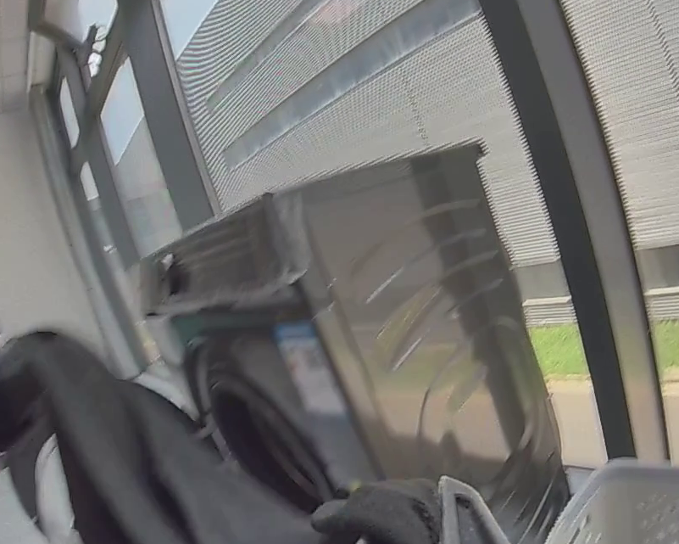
Under 0.2 m from the camera, the spot at pixel 375,175? Answer in JSON. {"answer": false}
Under 2.5 m from the camera, the spot at pixel 73,277? Answer in JSON. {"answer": false}
Under 0.3 m from the camera, the spot at pixel 474,459? Answer in JSON. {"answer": false}
Under 0.9 m from the camera, the spot at pixel 295,136? Answer in JSON. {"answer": false}
Under 2 m from the camera, the spot at pixel 273,131? Answer in JSON. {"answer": true}
